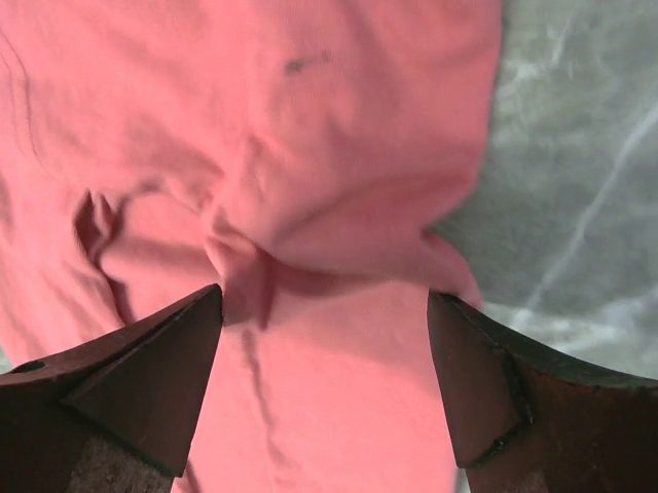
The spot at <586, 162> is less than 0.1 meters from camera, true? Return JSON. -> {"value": false}
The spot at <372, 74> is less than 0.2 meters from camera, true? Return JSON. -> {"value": true}
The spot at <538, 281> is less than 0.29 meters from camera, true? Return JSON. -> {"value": true}
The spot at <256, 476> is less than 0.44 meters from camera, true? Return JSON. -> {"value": true}
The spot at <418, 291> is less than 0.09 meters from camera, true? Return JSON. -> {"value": false}
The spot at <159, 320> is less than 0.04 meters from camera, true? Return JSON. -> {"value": false}
